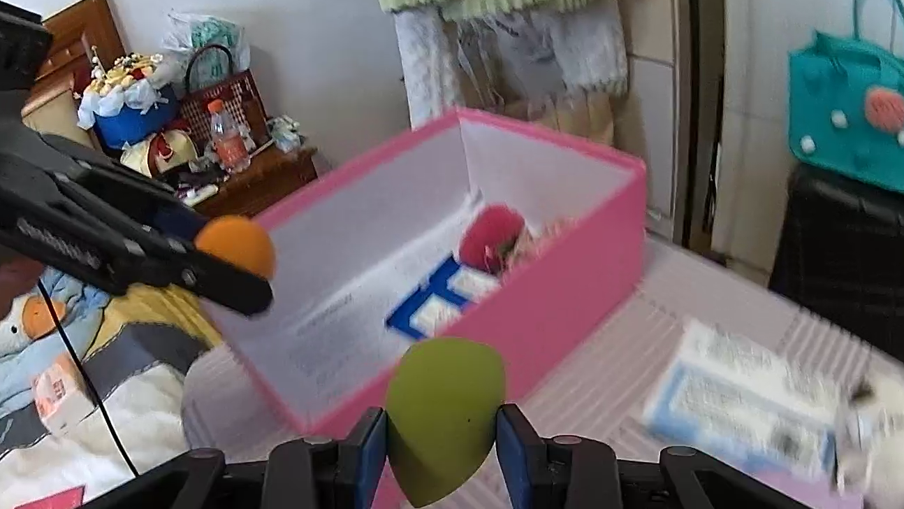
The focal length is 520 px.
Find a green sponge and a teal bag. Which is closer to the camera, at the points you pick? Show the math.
Green sponge: at (446, 390), depth ~ 13.9 cm
Teal bag: at (858, 128), depth ~ 58.7 cm
Compare the depths: 13.9 < 58.7
Answer: green sponge
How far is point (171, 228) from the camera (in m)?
0.236
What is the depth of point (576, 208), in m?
0.416
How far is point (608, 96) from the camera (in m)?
1.177
